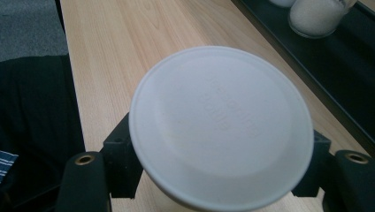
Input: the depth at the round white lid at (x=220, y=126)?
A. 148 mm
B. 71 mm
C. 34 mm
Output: B. 71 mm
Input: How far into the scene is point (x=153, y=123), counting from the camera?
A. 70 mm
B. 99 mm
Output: A. 70 mm
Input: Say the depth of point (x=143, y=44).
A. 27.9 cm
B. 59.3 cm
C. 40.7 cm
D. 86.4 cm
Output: A. 27.9 cm
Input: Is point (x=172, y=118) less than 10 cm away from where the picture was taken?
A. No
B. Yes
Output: B. Yes
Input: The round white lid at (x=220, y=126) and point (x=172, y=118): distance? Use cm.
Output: 1.8 cm
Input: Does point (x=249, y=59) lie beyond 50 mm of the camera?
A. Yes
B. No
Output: A. Yes
